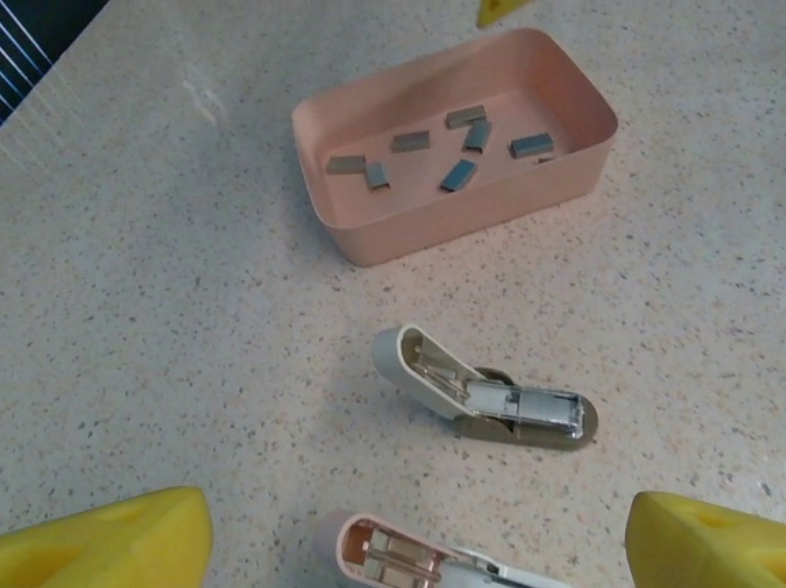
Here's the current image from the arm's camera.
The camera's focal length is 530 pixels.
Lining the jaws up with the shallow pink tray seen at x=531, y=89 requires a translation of eighty-one millimetres right and fifty-two millimetres up.
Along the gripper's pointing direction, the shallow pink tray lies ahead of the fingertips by three hundred fifty-one millimetres.
